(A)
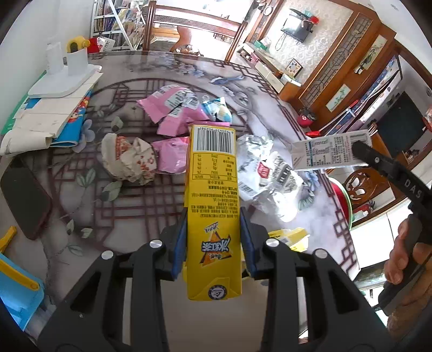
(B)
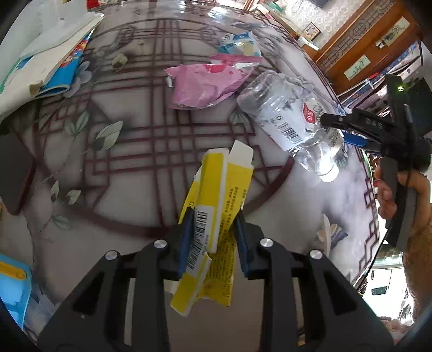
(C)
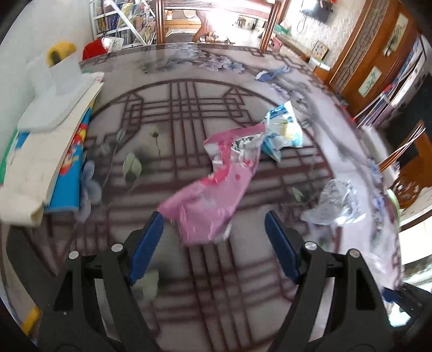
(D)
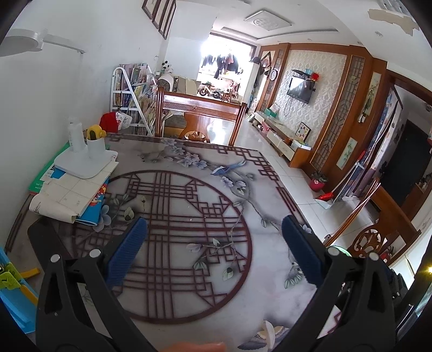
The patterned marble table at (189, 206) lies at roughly 42.6 cm from the camera.
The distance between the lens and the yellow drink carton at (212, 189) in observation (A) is 11.1 cm.
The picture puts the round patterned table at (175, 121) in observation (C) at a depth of 22.8 cm.
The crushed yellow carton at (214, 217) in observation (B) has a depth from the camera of 10.1 cm.
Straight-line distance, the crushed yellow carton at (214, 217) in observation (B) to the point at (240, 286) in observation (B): 10.2 cm.
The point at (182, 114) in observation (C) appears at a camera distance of 23.7 cm.
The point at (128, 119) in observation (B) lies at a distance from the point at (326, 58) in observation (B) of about 282.9 cm.
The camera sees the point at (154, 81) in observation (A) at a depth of 37.4 cm.
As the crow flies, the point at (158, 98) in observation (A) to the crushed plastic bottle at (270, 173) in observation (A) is 22.1 cm.
